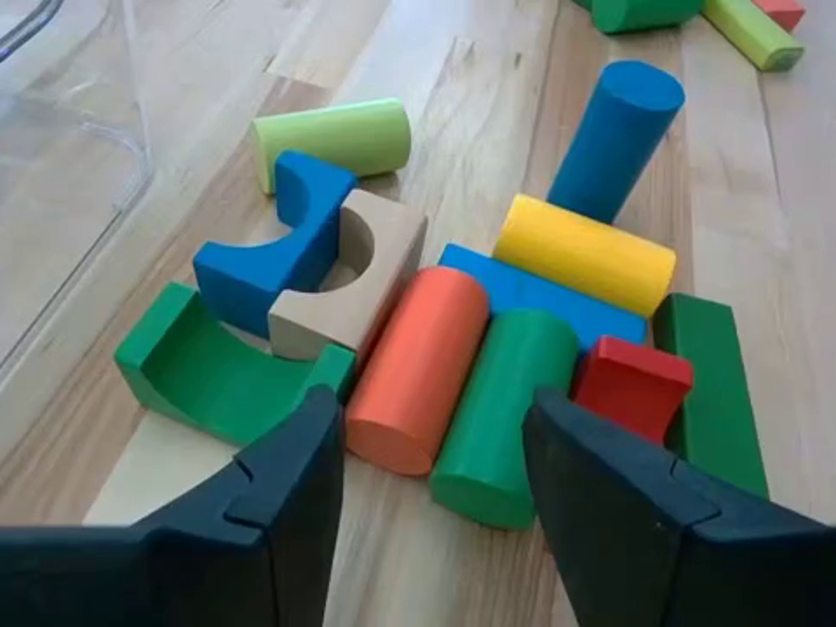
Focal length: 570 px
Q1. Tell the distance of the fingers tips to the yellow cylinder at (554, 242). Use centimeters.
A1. 11.6

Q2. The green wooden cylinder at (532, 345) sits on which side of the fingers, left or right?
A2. right

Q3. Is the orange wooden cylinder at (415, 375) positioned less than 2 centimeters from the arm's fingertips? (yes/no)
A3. no

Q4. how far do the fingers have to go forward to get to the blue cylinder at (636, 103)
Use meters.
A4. 0.106

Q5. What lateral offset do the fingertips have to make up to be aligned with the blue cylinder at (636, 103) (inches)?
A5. 3.0 right

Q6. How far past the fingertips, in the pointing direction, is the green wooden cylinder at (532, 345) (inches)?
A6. 2.2

